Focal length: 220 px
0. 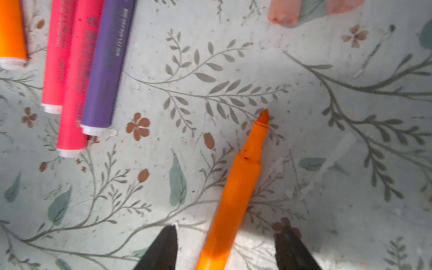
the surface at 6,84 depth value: 6.9 inches.
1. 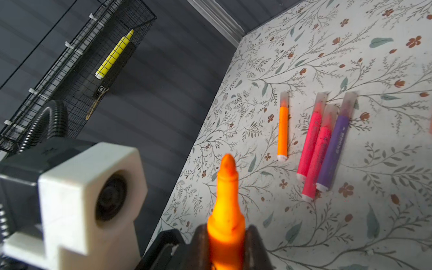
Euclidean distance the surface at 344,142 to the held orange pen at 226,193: 10.4 inches.
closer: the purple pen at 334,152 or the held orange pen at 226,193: The held orange pen.
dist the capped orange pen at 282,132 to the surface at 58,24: 22.6 inches.
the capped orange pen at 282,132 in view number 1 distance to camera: 14.3 inches.
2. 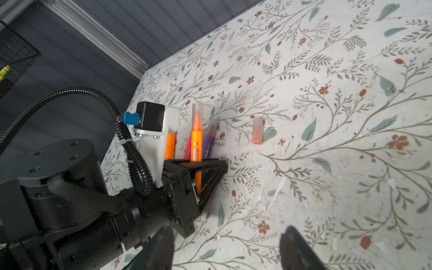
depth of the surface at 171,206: 10.2 inches.
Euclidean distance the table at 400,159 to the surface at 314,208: 3.6 inches.
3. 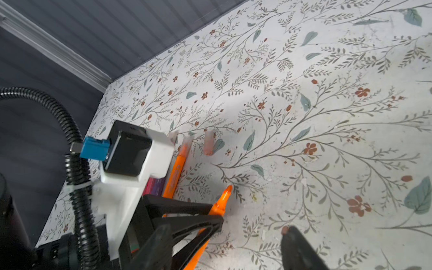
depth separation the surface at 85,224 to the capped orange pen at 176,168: 9.0 inches.
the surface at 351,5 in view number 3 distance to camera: 12.3 inches.
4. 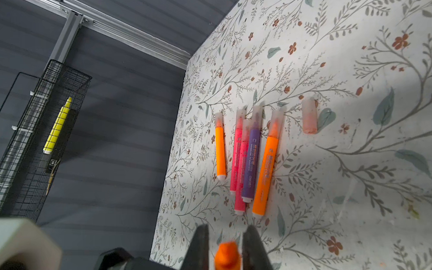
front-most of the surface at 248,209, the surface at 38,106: The surface at 248,209.
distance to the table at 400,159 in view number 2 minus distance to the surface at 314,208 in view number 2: -1.4 inches.
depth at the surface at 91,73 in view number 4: 27.2 inches.
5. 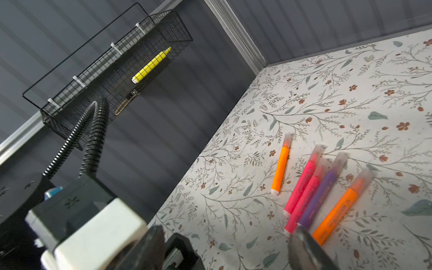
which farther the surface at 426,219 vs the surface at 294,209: The surface at 294,209.
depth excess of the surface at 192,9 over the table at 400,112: 15.0 inches.
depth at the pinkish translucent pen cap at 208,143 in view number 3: 14.5 inches.
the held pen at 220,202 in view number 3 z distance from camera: 10.0 inches.
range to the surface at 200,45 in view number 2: 24.2 inches.
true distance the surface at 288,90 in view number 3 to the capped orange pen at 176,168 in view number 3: 8.7 inches.
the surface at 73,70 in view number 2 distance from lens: 27.4 inches.
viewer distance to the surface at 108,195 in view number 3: 6.9 inches.
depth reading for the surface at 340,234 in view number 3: 8.5 inches.
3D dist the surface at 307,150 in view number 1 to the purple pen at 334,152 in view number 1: 1.5 inches.
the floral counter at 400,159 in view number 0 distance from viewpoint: 4.0 inches.
